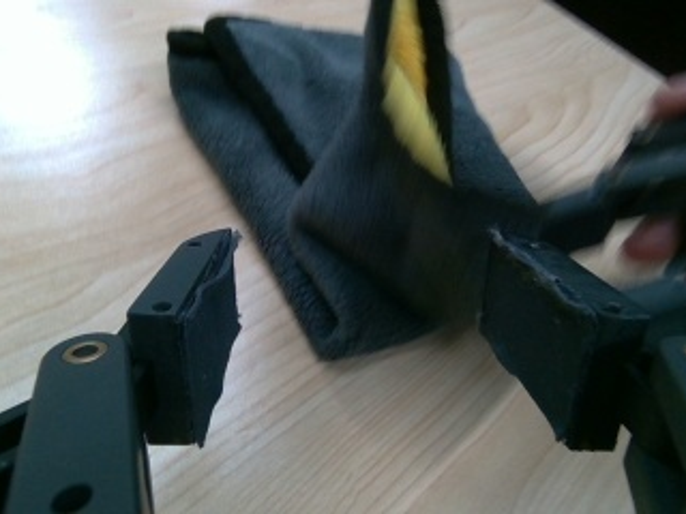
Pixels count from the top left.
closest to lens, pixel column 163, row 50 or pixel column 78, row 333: pixel column 78, row 333
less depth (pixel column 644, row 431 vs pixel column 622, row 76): pixel column 644, row 431
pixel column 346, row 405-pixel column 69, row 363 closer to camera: pixel column 69, row 363
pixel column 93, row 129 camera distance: 0.197 metres
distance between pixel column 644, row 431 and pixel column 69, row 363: 0.082 metres
